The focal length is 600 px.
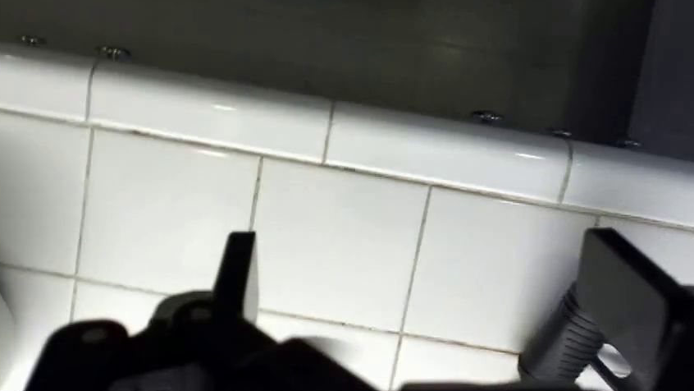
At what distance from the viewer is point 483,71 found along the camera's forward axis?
4.030ft

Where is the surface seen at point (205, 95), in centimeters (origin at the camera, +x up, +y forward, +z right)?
(6.4, 37.6, -9.0)

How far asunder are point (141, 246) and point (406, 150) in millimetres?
185

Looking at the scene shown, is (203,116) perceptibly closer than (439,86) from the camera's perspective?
Yes

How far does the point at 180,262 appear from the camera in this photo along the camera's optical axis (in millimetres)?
396

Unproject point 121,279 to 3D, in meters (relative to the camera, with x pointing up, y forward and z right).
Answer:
(-0.057, 0.397, -0.152)

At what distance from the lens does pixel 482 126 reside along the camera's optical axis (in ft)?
1.28

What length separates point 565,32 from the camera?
1217mm

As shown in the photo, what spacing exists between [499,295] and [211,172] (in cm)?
20.6

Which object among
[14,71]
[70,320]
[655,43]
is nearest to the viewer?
[14,71]

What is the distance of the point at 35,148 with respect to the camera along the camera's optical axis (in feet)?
1.25

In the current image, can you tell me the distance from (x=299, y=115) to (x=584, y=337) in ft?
0.73

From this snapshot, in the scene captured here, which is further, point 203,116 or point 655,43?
point 655,43

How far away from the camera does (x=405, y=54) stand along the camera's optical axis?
121.8cm

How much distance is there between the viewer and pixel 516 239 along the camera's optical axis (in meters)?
0.40

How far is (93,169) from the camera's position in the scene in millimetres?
383

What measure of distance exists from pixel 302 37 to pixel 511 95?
1.441 ft

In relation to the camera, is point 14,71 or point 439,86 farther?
point 439,86

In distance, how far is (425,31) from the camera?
3.975 feet

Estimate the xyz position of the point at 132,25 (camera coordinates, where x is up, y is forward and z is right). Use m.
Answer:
(0.347, 1.191, -0.437)

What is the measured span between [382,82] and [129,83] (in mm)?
893

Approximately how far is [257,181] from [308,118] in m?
0.05

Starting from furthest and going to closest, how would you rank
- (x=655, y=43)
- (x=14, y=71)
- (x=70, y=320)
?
(x=655, y=43)
(x=70, y=320)
(x=14, y=71)
